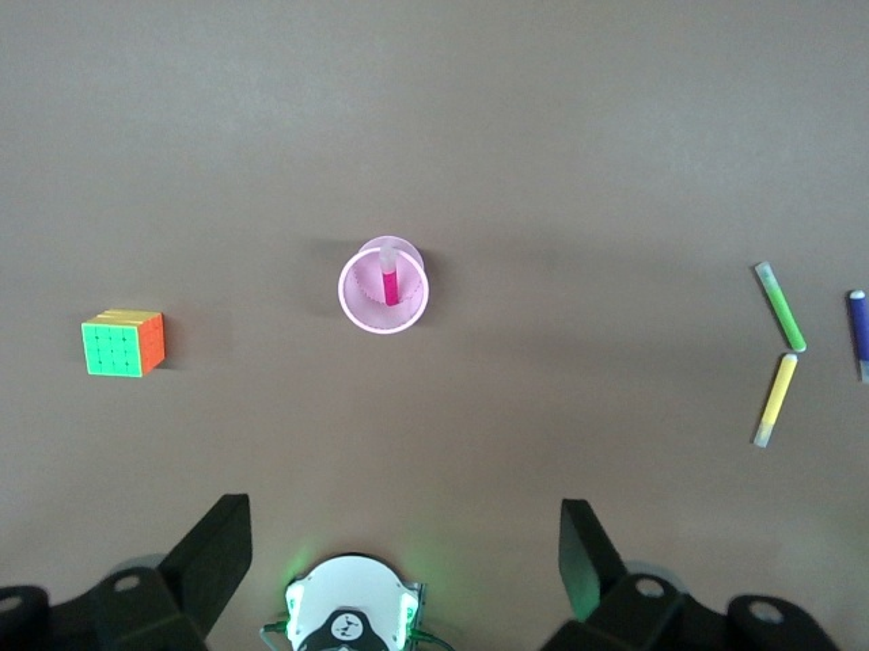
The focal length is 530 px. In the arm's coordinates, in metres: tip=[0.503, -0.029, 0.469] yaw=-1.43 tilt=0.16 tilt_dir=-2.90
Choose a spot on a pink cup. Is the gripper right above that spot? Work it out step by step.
Pink cup: at (364, 304)
Going straight down, the gripper lands at: (421, 300)
Offset right in the image ≈ -0.065 m
Offset up in the image ≈ -0.013 m
Image right, in the arm's axes = (cos(yaw), sin(yaw)) = (cos(-1.43), sin(-1.43)) = (0.140, -0.990)
Image up, in the arm's axes = (-sin(yaw), cos(yaw)) = (0.990, 0.140)
Move = offset right × image right + offset up × image up = -0.065 × (0.140, -0.990) + (-0.013) × (0.990, 0.140) = (-0.022, 0.063) m
New position = tip + move = (0.503, -0.029) + (-0.022, 0.063) = (0.481, 0.034) m
Length of the move = √((-0.022)² + 0.063²) = 0.067 m
Lined up (within 0.02 m)? 0.067 ≥ 0.02, so no
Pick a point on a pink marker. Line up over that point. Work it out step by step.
Pink marker: at (390, 286)
Going straight down, the gripper lands at: (421, 300)
Offset right in the image ≈ -0.034 m
Offset up in the image ≈ 0.009 m
Image right, in the arm's axes = (cos(yaw), sin(yaw)) = (cos(-1.43), sin(-1.43)) = (0.140, -0.990)
Image up, in the arm's axes = (-sin(yaw), cos(yaw)) = (0.990, 0.140)
Move = offset right × image right + offset up × image up = -0.034 × (0.140, -0.990) + 0.009 × (0.990, 0.140) = (0.004, 0.035) m
New position = tip + move = (0.503, -0.029) + (0.004, 0.035) = (0.507, 0.006) m
Length of the move = √(0.004² + 0.035²) = 0.035 m
Lined up before the move (within 0.02 m)? 0.035 ≥ 0.02, so no
